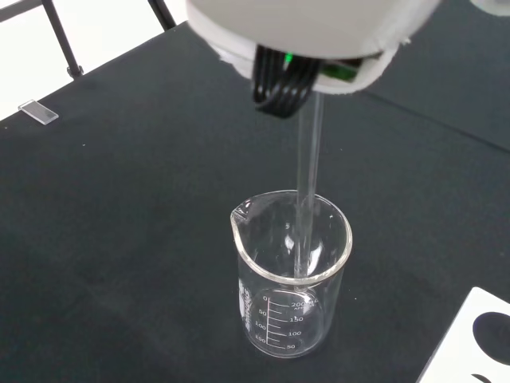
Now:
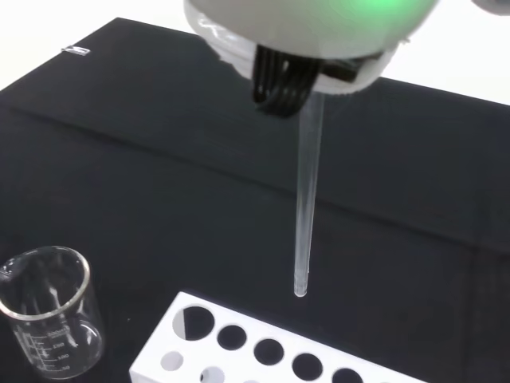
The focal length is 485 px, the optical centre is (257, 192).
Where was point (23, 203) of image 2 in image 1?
[231, 137]
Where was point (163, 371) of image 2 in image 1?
out of view
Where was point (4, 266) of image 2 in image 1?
[239, 207]
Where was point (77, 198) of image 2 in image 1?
[290, 141]
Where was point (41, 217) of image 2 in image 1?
[251, 156]
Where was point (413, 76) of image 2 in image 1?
out of view
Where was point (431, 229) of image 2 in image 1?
out of view
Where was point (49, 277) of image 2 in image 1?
[284, 229]
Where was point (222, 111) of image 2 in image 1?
[460, 62]
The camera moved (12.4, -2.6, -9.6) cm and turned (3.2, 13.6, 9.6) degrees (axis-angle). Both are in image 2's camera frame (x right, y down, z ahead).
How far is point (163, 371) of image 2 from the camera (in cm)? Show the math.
In image 1: out of view, so can't triangulate
Depth by eye: about 33.7 cm
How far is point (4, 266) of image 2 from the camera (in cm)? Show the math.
In image 1: (239, 207)
Lens distortion: small
With the camera's turn undone = (239, 207) rotated by (-3.2, -13.6, -9.6) degrees = (126, 248)
Parallax in x = 126 - 4 = 122 px
Pixels from centre = 126 - 257 = -131 px
Depth = (focal length * move right - pixels from centre * move ahead) / parallax = (485 * 12.4 - (-131) * (-9.6)) / 122 = (6014 - 1257.6) / 122 = 4756.4 / 122 = 39.0 cm
